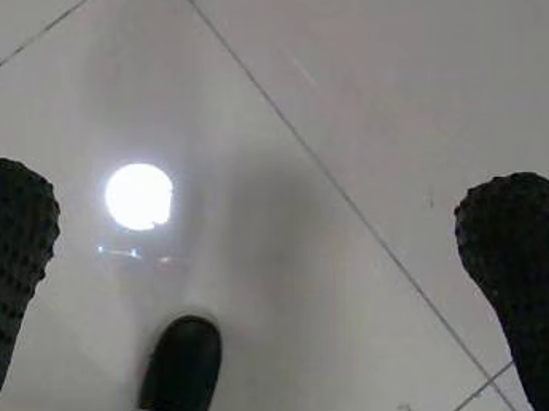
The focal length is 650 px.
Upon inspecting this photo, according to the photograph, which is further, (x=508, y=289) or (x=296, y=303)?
(x=296, y=303)

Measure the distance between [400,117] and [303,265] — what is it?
0.17m

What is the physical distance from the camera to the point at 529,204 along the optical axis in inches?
3.49

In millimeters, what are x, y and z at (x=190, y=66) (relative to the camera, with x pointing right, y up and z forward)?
(-84, 136, 614)

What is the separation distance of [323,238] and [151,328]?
18.6cm

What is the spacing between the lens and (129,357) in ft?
2.02

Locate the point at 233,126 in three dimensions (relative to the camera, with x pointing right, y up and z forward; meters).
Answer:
(-0.042, 0.077, 0.621)

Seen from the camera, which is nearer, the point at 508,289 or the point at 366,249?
the point at 508,289

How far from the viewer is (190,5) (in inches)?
24.14

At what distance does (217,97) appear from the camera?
61.8cm

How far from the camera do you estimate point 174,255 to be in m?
0.62

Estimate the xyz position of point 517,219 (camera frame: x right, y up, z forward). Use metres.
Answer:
(0.032, -0.002, 0.090)

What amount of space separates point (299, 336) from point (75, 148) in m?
0.28

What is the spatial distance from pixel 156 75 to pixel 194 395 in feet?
0.99

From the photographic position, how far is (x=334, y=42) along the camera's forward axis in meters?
0.63

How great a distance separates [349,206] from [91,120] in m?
0.26

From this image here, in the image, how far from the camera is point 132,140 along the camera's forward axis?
1.997ft

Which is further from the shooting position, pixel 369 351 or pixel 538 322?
pixel 369 351

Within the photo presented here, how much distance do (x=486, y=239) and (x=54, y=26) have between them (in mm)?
584

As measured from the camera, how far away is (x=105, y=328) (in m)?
0.61

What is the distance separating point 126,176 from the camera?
24.06 inches
